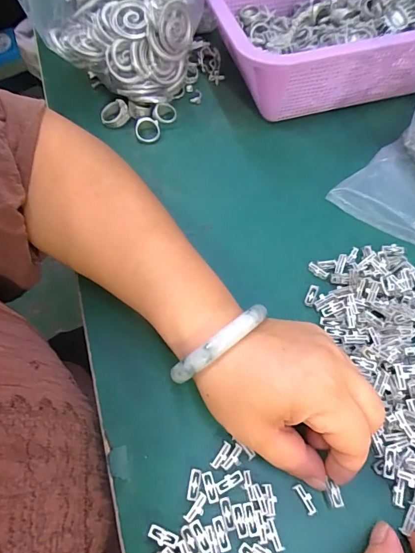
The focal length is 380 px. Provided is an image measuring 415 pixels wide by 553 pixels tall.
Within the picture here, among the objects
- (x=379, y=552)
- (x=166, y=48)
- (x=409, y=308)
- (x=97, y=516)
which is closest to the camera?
(x=379, y=552)

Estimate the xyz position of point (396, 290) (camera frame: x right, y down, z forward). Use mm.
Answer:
(134, 10, 269)

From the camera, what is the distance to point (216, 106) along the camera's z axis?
0.39m

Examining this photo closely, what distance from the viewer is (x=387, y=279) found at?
10.70 inches

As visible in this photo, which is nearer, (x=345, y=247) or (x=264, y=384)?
(x=264, y=384)

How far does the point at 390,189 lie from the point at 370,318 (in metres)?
0.13

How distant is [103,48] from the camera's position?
35.6cm

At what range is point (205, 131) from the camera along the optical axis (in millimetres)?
374

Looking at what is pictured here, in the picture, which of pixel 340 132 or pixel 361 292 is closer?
pixel 361 292

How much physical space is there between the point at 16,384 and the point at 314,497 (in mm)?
178

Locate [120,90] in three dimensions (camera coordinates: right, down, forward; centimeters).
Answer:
(-8.3, -17.7, 37.0)

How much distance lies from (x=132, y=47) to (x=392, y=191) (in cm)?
26.0

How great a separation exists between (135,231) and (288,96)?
0.21 meters

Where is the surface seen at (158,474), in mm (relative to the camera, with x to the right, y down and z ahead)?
(-29, 118, 223)

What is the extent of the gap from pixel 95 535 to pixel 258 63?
34.0cm

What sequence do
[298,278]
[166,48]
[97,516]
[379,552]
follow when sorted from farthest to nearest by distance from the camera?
[166,48], [298,278], [97,516], [379,552]

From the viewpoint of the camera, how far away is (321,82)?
340 millimetres

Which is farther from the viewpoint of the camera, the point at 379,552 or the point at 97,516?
the point at 97,516

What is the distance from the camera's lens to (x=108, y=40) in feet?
1.16

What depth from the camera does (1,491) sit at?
0.17m

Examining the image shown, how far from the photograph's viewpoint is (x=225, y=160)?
0.35m

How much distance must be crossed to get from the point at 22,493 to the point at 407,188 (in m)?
0.35

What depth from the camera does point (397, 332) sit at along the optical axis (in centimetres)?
24.9
